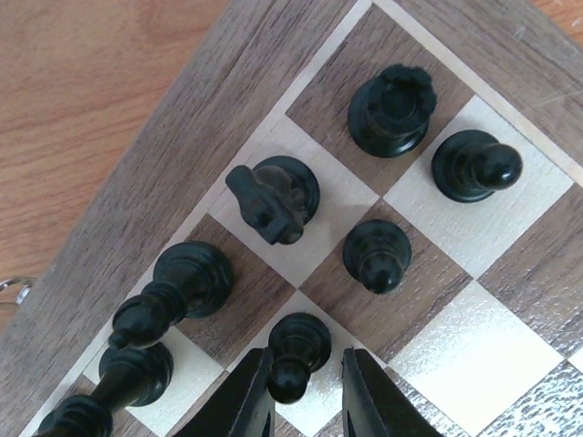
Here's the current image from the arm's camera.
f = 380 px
fingertips → the dark pawn at <473, 165> (cm):
6.2
